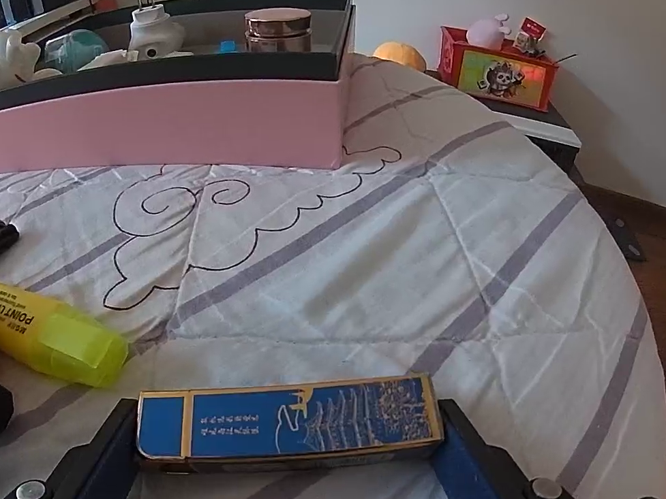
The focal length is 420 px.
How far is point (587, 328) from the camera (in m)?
0.13
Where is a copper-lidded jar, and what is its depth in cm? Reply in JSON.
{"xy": [269, 28], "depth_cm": 23.5}
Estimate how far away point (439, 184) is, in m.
0.19
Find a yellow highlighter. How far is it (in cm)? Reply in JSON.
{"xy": [50, 335], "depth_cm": 12.4}
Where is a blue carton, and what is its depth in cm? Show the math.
Location: (375, 419)
Opposite edges: (286, 385), (292, 468)
Size in the image = √((292 - 286)² + (468 - 385)²) = 83 px
Real size ≈ 2.1 cm
Distance from the camera = focal length × real size / size in the image = 420 × 2.1 / 83 = 10.6 cm
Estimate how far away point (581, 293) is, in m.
0.14
